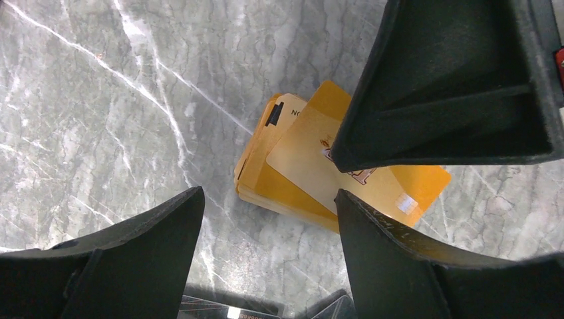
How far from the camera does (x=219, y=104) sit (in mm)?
167

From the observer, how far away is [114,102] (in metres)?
0.17

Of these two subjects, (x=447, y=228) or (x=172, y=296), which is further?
(x=447, y=228)

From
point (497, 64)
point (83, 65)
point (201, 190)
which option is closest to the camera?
point (497, 64)

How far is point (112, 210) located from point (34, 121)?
0.07 m

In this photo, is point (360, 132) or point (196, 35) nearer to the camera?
point (360, 132)

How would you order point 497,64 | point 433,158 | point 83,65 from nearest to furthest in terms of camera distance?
point 497,64, point 433,158, point 83,65

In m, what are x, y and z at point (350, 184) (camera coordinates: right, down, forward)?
(0.036, 0.012, 0.152)

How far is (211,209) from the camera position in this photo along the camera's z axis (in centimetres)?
17.3

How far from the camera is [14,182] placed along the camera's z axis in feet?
0.57

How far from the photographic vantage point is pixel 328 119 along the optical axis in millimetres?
149

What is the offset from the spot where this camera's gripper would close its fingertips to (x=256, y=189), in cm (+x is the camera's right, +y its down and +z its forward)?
(-0.7, -0.2, 0.5)

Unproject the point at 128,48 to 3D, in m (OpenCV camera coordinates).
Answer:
(-0.088, -0.065, 0.164)

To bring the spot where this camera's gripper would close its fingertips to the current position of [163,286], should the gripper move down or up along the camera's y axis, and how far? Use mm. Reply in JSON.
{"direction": "down", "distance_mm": 27}

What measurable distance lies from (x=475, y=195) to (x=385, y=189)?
0.207 feet

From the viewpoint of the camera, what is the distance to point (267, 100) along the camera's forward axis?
0.545ft

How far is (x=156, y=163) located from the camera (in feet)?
0.56

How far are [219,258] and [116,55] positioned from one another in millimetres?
134

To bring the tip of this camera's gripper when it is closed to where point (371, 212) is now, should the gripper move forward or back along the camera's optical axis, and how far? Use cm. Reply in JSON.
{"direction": "back", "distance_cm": 4.1}

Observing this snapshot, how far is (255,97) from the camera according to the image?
0.545 feet

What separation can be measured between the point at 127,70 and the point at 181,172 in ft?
0.22

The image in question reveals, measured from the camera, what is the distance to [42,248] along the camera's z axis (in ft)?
0.58

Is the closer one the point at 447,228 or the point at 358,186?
the point at 358,186

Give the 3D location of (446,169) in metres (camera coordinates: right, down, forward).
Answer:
(0.098, 0.005, 0.169)

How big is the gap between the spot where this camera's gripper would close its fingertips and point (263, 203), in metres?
0.01

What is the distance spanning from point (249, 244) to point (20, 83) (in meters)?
0.17
